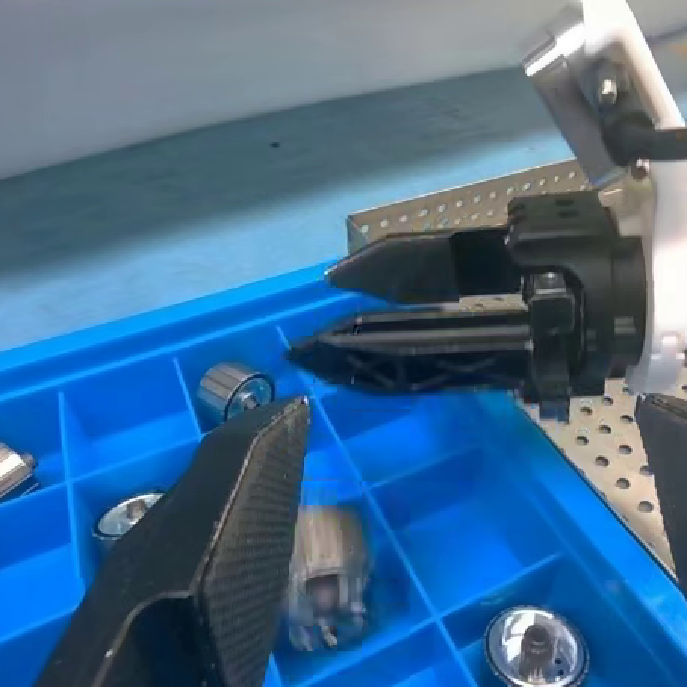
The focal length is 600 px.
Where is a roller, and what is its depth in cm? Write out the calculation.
Location: (324, 559)
Opposite edges: (321, 649), (334, 505)
Apparent size = sqrt((334 - 321)**2 + (649 - 505)**2) = 145 px
Real size ~ 4.9 cm
Distance = focal length * real size / apparent size = 600 * 4.9 / 145 = 20.3 cm
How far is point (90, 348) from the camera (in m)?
0.26
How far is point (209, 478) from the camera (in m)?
0.07
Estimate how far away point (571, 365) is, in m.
0.18
